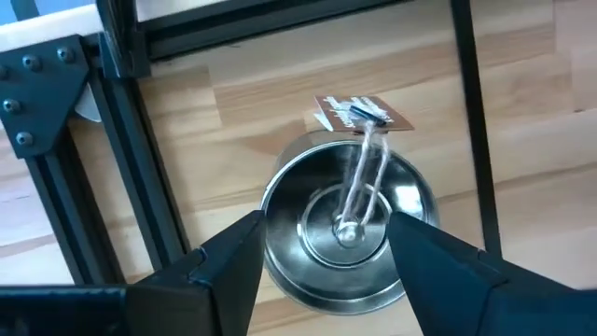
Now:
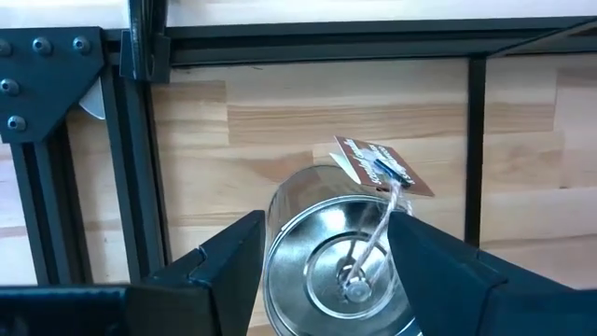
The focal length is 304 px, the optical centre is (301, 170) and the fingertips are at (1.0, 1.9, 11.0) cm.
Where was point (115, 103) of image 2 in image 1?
[107, 104]
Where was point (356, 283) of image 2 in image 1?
[349, 228]
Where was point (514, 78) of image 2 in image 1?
[504, 5]
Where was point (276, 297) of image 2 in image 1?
[276, 254]
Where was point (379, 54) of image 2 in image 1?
[353, 6]
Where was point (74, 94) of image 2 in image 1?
[68, 103]
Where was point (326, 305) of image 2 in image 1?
[326, 256]
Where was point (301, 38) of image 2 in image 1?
[271, 6]
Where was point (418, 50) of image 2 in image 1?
out of view
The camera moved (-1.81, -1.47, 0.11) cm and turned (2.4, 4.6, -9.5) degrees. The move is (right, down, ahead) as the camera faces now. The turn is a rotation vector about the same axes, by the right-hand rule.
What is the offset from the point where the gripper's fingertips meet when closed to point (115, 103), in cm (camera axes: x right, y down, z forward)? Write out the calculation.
In image 1: (107, 104)
Lens distortion: small
Corrected for the turn = (107, 104) rotated by (-2.4, -4.6, 9.5) degrees = (87, 79)
Disparity in x = 87 − 115 = -28 px
Pixels from centre = 87 − 301 = -214 px
Depth = (focal length × move right − pixels from centre × move ahead) ÷ disparity = (304 × (-1.81) − (-214) × 0.11) ÷ (-28) = (-550.24 − (-23.54)) ÷ (-28) = -526.7 ÷ (-28) = 18.8 cm
Right of the camera ≈ -11.7 cm
Down from the camera ≈ -4.2 cm
Offset = (right, down, depth) − fingertips = (-11.7, -4.2, 18.8) − (1.0, 1.9, 11.0) = (-12.7, -6.1, 7.8) cm
Between the fingers? no
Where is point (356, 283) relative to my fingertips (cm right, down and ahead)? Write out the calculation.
In image 1: (349, 228)
Lens distortion: small
Corrected for the turn = (349, 228) rotated by (-2.4, -4.6, 9.5) degrees = (313, 246)
Disparity in x = 313 − 356 = -43 px
Pixels from centre = 313 − 301 = 12 px
Depth = (focal length × move right − pixels from centre × move ahead) ÷ disparity = (304 × (-1.81) − 12 × 0.11) ÷ (-43) = (-550.24 − 1.32) ÷ (-43) = -551.56 ÷ (-43) = 12.8 cm
Right of the camera = (x − centre x) × depth ÷ focal length = (356 − 301) × 12.8 ÷ 304 = 2.3 cm
Down from the camera = (y − centre y) × depth ÷ focal length = (283 − 170) × 12.8 ÷ 304 = 4.8 cm
Offset = (right, down, depth) − fingertips = (2.3, 4.8, 12.8) − (1.0, 1.9, 11.0) = (1.3, 2.9, 1.8) cm
Between the fingers? no
